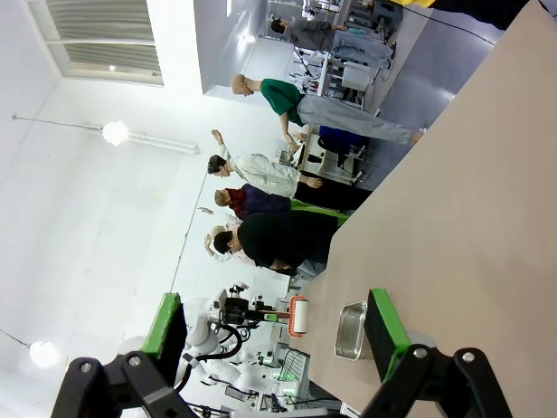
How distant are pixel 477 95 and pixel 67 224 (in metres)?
4.687

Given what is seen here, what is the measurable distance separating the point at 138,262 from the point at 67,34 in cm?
319.2

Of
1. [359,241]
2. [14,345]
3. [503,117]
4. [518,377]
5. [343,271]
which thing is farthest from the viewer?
[14,345]

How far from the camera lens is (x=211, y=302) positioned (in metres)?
1.045

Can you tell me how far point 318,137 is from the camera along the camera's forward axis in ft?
12.675

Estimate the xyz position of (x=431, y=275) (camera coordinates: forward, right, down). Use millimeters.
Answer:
(502, 257, 111)

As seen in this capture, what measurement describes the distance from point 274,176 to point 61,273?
312.7 cm

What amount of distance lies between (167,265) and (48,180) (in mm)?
2065

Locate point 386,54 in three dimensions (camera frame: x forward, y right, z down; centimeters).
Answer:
(374.7, 138.7, -198.9)

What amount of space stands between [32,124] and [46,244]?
1.611 meters

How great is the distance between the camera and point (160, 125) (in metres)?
4.359

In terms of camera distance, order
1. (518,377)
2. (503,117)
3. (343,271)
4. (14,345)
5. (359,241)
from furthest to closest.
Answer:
(14,345), (343,271), (359,241), (503,117), (518,377)

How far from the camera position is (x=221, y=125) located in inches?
167.83

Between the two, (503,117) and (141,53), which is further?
(141,53)

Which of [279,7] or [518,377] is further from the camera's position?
[279,7]

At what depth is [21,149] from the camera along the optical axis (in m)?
3.099

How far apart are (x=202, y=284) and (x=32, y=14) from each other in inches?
161.51

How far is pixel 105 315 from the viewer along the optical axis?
3613 millimetres

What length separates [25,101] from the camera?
3.033 metres

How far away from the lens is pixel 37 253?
354.4 centimetres

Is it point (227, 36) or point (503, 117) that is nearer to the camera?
point (503, 117)

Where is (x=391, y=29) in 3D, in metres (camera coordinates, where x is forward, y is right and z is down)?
(3.896, 1.557, -2.498)

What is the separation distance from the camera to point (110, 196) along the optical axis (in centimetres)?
416.2
